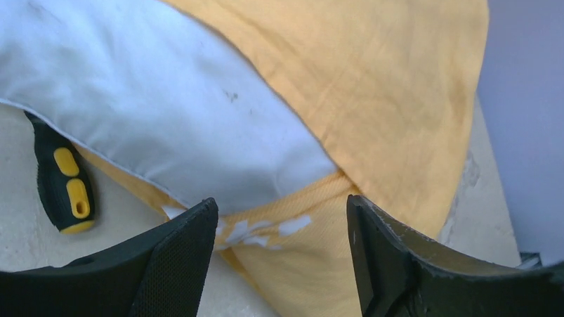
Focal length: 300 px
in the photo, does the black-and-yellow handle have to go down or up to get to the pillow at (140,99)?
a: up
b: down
a
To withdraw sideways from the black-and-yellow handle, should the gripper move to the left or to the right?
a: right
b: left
a
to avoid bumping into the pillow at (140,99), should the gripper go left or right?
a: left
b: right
b
